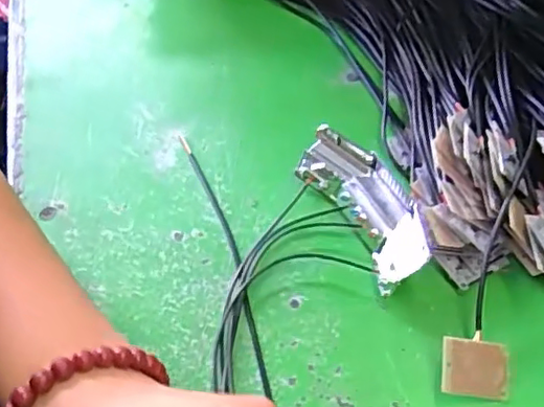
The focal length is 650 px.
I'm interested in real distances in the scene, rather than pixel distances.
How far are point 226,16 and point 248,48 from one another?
37 mm

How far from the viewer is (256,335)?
0.315m

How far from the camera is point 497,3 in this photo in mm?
408

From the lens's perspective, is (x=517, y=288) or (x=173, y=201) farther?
(x=173, y=201)

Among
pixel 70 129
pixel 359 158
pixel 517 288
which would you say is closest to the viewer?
pixel 517 288

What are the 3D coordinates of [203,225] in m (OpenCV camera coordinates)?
(-0.037, 0.012, 0.358)

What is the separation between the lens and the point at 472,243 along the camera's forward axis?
308 mm

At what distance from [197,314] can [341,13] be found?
24.3 cm

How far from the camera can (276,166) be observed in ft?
1.235

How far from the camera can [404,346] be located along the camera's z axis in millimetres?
301

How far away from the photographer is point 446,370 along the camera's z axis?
280 millimetres

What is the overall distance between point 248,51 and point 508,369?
0.277 m

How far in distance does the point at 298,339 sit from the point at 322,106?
6.38 inches

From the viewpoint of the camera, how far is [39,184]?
0.392m

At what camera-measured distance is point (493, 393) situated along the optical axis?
0.282 metres

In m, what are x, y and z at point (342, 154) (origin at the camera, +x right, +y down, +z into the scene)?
(0.039, -0.027, 0.353)

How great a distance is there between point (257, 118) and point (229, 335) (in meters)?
0.152

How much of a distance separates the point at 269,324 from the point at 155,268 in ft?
0.233

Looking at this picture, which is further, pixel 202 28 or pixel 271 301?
pixel 202 28

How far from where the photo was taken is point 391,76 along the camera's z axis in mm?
411

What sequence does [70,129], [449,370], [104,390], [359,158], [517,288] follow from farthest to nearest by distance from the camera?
[70,129] > [359,158] > [517,288] > [449,370] > [104,390]

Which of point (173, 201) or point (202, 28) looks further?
point (202, 28)

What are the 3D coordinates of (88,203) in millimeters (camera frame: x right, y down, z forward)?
(-103, 0, 376)
